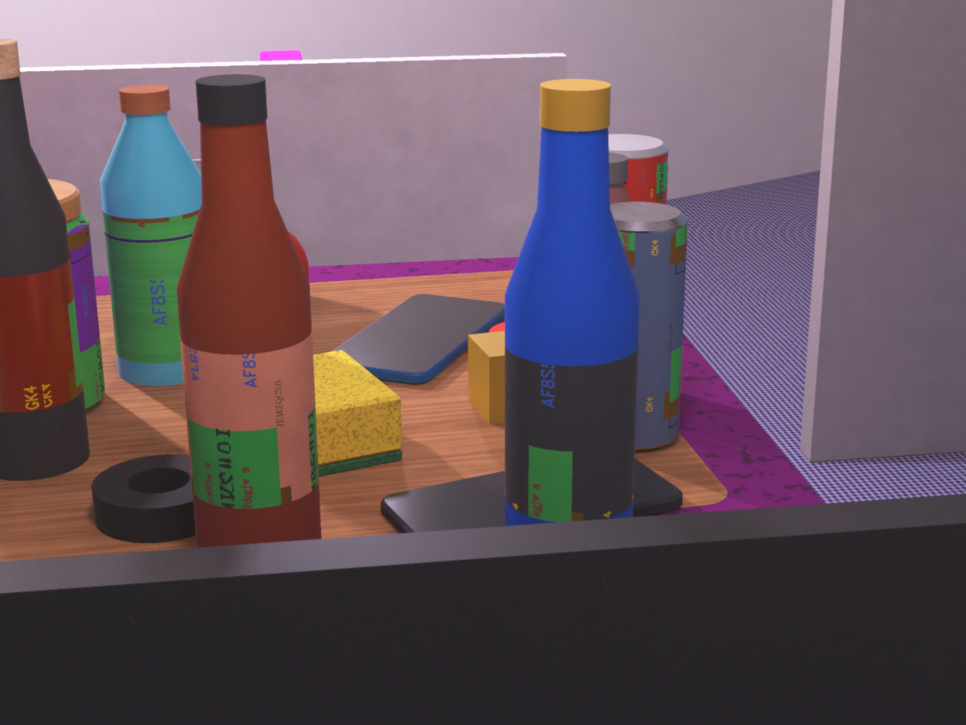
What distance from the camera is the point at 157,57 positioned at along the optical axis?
3.855 m

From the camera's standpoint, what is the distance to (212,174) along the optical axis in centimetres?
65.4

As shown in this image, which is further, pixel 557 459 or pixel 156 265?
pixel 156 265

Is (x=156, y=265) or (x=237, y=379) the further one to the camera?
(x=156, y=265)

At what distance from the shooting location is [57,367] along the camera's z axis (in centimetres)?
80.7

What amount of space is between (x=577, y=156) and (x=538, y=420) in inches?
4.59

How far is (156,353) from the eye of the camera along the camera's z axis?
3.099ft

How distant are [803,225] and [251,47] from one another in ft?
5.973

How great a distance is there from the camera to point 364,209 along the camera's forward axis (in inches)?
57.78

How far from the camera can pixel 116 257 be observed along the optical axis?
0.931m

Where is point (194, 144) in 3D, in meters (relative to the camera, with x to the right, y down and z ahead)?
(-0.273, -0.206, 1.423)

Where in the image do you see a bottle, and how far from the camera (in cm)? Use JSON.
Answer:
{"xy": [245, 337], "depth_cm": 66.2}

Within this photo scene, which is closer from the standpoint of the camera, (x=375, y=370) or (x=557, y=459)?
(x=557, y=459)

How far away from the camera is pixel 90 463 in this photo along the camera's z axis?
2.750 feet

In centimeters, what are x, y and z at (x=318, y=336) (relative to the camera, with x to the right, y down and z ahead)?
(-11.4, -1.8, 104.1)

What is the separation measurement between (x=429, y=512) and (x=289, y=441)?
0.102 meters

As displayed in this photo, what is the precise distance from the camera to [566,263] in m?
0.641

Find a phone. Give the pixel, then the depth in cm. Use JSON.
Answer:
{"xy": [421, 337], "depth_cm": 101.3}

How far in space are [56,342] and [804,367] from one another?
2880mm
